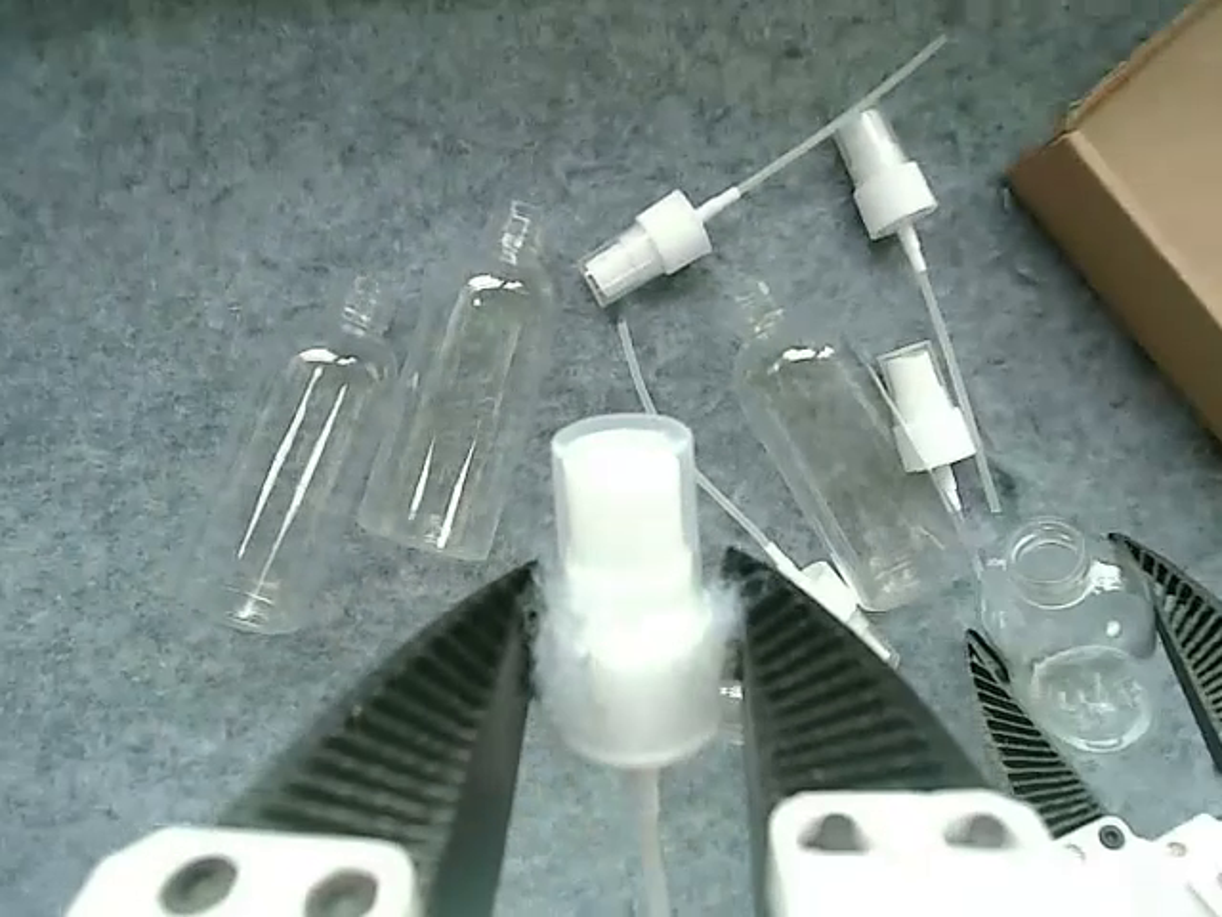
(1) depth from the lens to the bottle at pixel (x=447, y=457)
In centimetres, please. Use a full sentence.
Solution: Seen from the camera, the bottle at pixel (x=447, y=457) lies at a depth of 29cm.
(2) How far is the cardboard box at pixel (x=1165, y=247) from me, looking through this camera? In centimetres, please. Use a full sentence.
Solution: Seen from the camera, the cardboard box at pixel (x=1165, y=247) lies at a depth of 26cm.
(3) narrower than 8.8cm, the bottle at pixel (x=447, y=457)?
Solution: Yes.
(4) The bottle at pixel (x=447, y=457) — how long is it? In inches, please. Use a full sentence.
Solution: In the real world, the longest dimension of the bottle at pixel (x=447, y=457) is about 5in.
